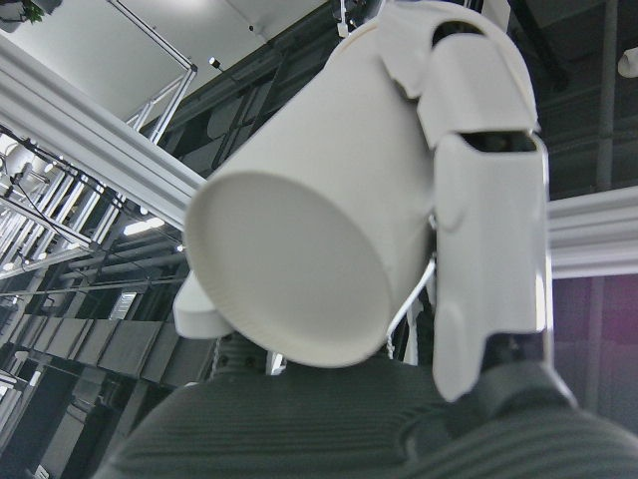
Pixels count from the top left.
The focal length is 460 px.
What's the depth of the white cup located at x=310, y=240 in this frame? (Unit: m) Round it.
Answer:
0.10
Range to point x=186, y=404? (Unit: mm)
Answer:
111
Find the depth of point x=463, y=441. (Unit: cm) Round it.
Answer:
8
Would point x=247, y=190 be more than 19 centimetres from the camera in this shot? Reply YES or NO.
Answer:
NO
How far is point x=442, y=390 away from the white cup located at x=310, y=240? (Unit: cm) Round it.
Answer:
4
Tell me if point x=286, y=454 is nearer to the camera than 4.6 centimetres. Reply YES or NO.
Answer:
NO
